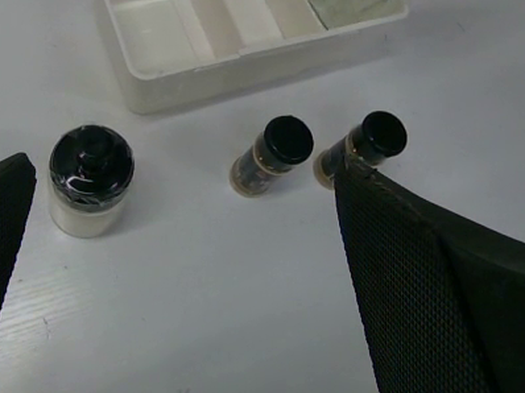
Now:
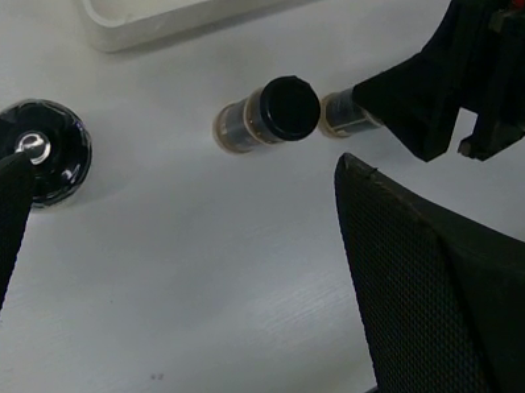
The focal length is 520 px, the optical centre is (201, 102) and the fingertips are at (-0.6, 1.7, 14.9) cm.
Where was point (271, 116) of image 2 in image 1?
[275, 146]
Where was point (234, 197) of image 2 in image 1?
[249, 233]
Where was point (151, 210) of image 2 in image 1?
[178, 243]
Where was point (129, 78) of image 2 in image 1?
[159, 135]
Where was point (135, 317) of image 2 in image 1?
[163, 335]
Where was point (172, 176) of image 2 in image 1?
[196, 215]
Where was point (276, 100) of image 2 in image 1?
[277, 132]
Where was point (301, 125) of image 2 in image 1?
[300, 150]
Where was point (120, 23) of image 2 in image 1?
[153, 77]
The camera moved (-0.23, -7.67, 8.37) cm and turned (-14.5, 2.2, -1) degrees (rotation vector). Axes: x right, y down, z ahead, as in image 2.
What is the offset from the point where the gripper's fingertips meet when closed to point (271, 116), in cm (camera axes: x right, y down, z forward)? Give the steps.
Match in image 1: (275, 146)
Lens distortion: small
Without the rotation = (275, 146) rotated by (14.5, -2.2, 1) degrees = (256, 15)
Disparity in y = 15 - 116 = -101 px
Pixels from centre = 15 - 102 = -87 px
Depth = (focal length · move down - pixels from centre · move ahead) / disparity = (520 · (-7.67) - (-87) · 8.37) / (-101) = (-3988.4 - (-728.19)) / (-101) = -3260.21 / (-101) = 32.3 cm
Right of the camera = (x - centre x) · depth / focal length = (271 - 201) · 32.3 / 520 = 4.3 cm
Down from the camera = (y - centre y) · depth / focal length = (116 - 102) · 32.3 / 520 = 0.9 cm
From the fingertips = (right, down, depth) - fingertips = (4.3, 0.9, 32.3) - (-0.6, 1.7, 14.9) = (4.9, -0.8, 17.4) cm
Between the fingers? no
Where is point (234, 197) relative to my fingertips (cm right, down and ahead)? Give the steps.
Match in image 1: (249, 233)
Lens distortion: small
Without the rotation = (249, 233) rotated by (14.5, -2.2, 1) degrees = (227, 99)
Disparity in y = 99 - 197 = -98 px
Pixels from centre = 99 - 102 = -3 px
Depth = (focal length · move down - pixels from centre · move ahead) / disparity = (520 · (-7.67) - (-3) · 8.37) / (-98) = (-3988.4 - (-25.11)) / (-98) = -3963.29 / (-98) = 40.4 cm
Right of the camera = (x - centre x) · depth / focal length = (234 - 201) · 40.4 / 520 = 2.6 cm
Down from the camera = (y - centre y) · depth / focal length = (197 - 102) · 40.4 / 520 = 7.4 cm
From the fingertips = (right, down, depth) - fingertips = (2.6, 7.4, 40.4) - (-0.6, 1.7, 14.9) = (3.2, 5.7, 25.5) cm
Between the fingers? no
